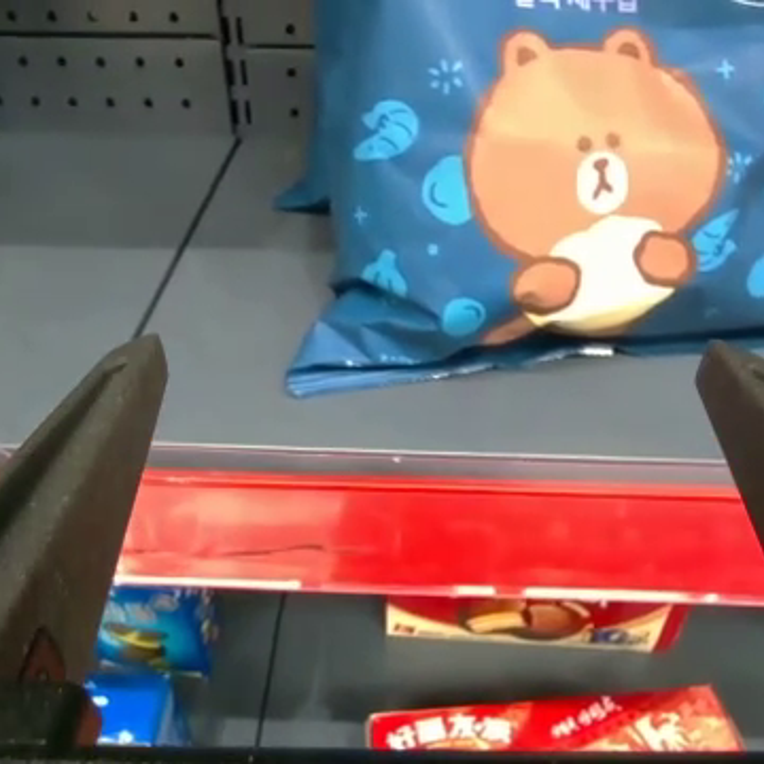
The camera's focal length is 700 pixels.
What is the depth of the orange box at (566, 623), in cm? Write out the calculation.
Actual span ≈ 23.0 cm
Endpoints: (386, 617), (679, 628)
Span in pixels = sqrt((679 - 386)^2 + (628 - 617)^2) = 293 px
Depth = focal length * actual span / span in pixels = 700 * 23.0 / 293 = 54.9 cm
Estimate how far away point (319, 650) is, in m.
0.551
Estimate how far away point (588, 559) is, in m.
0.220
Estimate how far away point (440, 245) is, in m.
0.204
